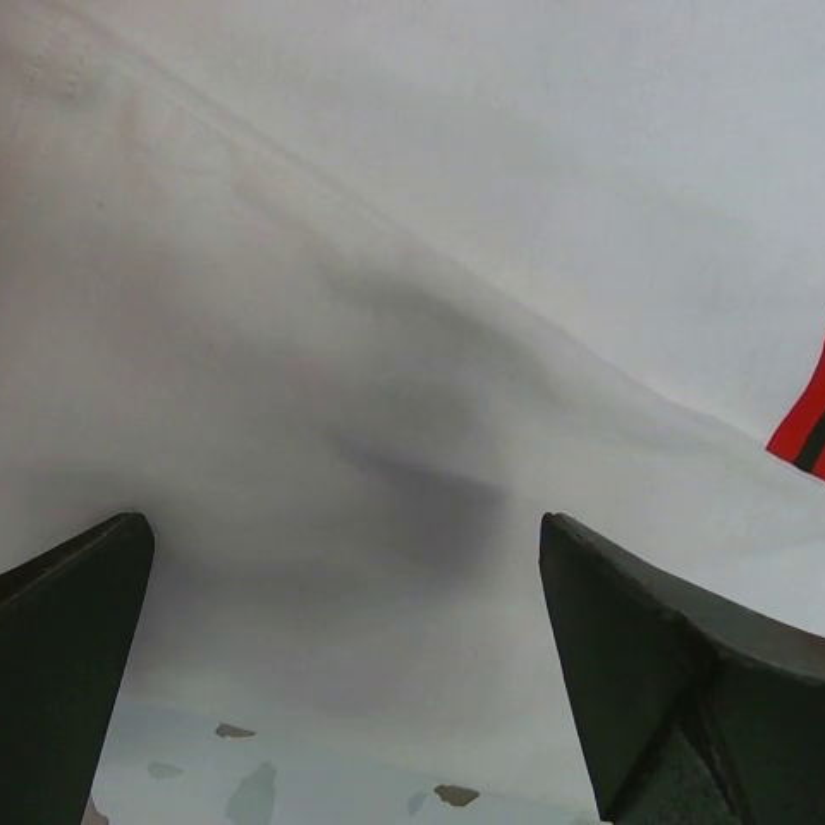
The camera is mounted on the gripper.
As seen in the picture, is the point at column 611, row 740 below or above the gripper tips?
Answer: Below
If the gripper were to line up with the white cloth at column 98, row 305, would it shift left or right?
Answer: Left
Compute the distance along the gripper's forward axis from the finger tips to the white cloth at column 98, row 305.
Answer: 0.033 m
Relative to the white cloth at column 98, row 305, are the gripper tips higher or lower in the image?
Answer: Lower
